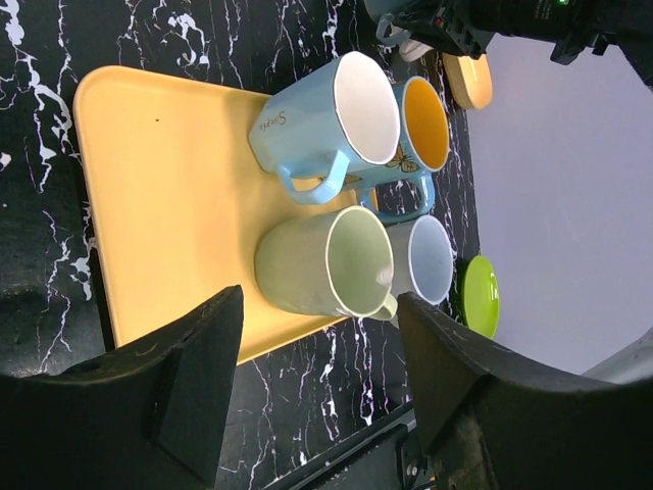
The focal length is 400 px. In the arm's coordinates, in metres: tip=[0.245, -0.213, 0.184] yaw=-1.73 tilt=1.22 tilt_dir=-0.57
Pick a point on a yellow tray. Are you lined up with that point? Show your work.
Yellow tray: pixel (185, 203)
Where the gripper would land if lowered vertically: (130, 305)
Gap right in the picture ≈ 0.032 m
Gap up in the picture ≈ 0.076 m
Picture right, in the arm's axes = (cos(yaw), sin(yaw)) = (cos(-1.73), sin(-1.73)) = (-0.159, -0.987)
Picture up, in the arm's axes = (-sin(yaw), cos(yaw)) = (0.987, -0.159)
Move = gap right × picture right + gap up × picture up = 0.032 × (-0.159, -0.987) + 0.076 × (0.987, -0.159) = (0.070, -0.044) m
Goal = tip + move = (0.245, -0.213) + (0.070, -0.044) = (0.315, -0.257) m
Length of the move = √(0.070² + (-0.044)²) = 0.083 m
Lined up (within 0.02 m)? 0.083 ≥ 0.02, so no
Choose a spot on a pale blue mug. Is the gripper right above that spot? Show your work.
Pale blue mug: pixel (415, 155)
Where the gripper would land if lowered vertically: (130, 305)
Gap right in the picture ≈ 0.176 m
Gap up in the picture ≈ 0.130 m
Picture right, in the arm's axes = (cos(yaw), sin(yaw)) = (cos(-1.73), sin(-1.73)) = (-0.159, -0.987)
Picture up, in the arm's axes = (-sin(yaw), cos(yaw)) = (0.987, -0.159)
Move = gap right × picture right + gap up × picture up = 0.176 × (-0.159, -0.987) + 0.130 × (0.987, -0.159) = (0.100, -0.194) m
Goal = tip + move = (0.245, -0.213) + (0.100, -0.194) = (0.345, -0.407) m
Length of the move = √(0.100² + (-0.194)²) = 0.218 m
Lined up (within 0.02 m)? 0.218 ≥ 0.02, so no
